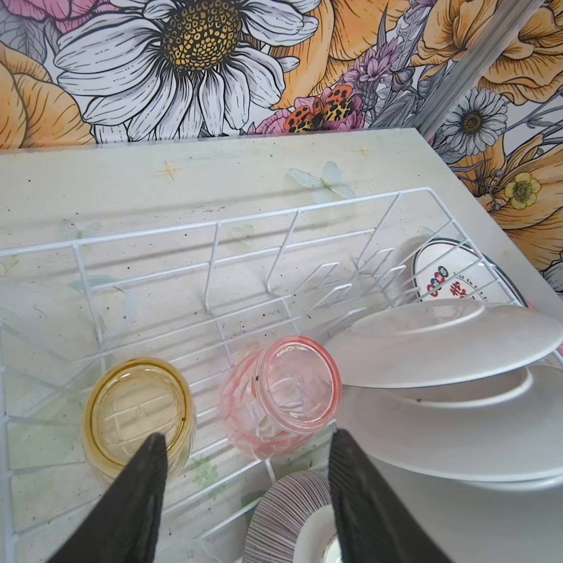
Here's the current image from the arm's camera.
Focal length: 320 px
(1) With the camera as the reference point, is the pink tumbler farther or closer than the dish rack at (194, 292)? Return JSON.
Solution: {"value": "closer"}
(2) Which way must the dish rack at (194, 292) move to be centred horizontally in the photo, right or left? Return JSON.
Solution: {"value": "right"}
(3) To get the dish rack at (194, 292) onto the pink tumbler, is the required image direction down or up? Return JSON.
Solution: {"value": "down"}
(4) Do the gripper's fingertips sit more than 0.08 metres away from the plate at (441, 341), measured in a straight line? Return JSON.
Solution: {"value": true}
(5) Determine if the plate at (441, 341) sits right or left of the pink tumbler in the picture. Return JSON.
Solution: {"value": "right"}
